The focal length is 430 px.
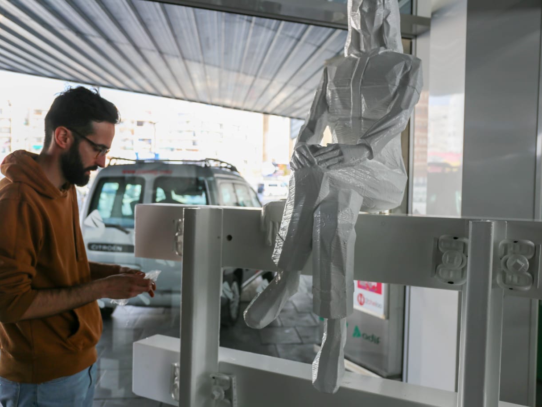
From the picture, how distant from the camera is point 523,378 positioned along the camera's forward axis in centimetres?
231

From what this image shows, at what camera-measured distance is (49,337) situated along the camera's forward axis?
1314mm

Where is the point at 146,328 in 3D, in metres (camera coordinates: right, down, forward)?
(-0.85, 0.85, 2.92)

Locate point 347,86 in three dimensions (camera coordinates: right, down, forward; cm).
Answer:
(23, -34, 125)

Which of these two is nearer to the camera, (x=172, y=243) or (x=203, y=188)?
(x=172, y=243)

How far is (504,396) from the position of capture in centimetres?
232

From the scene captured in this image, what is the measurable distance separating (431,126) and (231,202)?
138 centimetres

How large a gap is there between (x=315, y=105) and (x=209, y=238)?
538mm

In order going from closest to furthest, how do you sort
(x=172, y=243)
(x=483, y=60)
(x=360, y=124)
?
(x=360, y=124), (x=172, y=243), (x=483, y=60)

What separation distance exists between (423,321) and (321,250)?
1.91 m

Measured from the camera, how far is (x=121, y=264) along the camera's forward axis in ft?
9.22

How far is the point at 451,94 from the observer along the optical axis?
2.34 meters

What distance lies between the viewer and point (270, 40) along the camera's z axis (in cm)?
283

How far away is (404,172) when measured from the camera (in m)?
1.27

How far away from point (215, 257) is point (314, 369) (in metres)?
0.50

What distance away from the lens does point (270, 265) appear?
4.34 ft

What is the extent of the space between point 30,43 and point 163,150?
3.07ft

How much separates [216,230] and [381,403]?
71 centimetres

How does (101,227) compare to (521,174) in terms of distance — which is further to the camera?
(101,227)

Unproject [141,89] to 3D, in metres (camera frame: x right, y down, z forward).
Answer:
(-0.84, -0.74, 2.77)

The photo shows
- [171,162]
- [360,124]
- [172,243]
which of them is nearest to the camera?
[360,124]

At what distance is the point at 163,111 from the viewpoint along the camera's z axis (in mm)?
2752

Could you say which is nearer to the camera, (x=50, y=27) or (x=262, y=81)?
(x=50, y=27)
